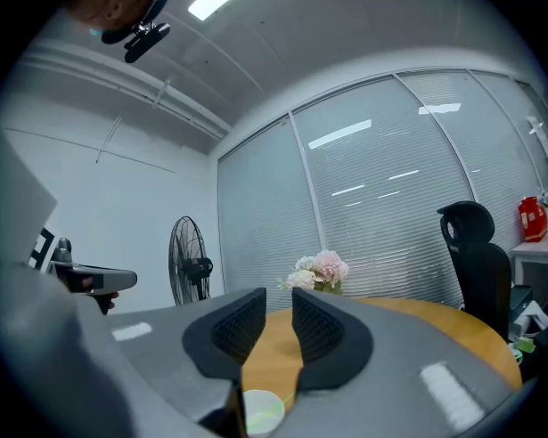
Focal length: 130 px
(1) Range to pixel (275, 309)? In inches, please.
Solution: ~38.9 inches.
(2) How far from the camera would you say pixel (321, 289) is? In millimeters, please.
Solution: ~289 millimeters.
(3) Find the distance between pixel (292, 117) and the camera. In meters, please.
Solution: ~1.151 meters.
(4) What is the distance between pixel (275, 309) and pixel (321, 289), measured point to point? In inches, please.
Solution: ~35.9 inches.
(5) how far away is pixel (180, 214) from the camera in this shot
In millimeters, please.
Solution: ~1397 millimeters.
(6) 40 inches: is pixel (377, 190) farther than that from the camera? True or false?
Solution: False.
